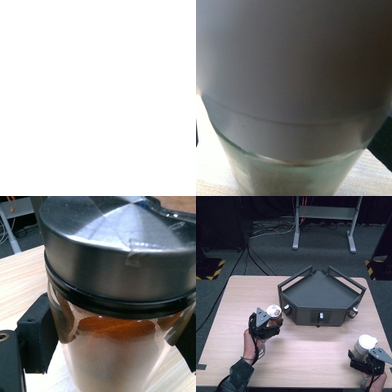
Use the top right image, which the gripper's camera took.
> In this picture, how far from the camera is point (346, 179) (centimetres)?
13.3 centimetres
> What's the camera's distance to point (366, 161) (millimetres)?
145 millimetres
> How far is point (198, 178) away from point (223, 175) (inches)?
0.7 inches
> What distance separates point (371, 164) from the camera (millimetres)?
143 millimetres
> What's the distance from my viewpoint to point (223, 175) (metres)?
0.124 metres
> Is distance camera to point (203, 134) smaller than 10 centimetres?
no
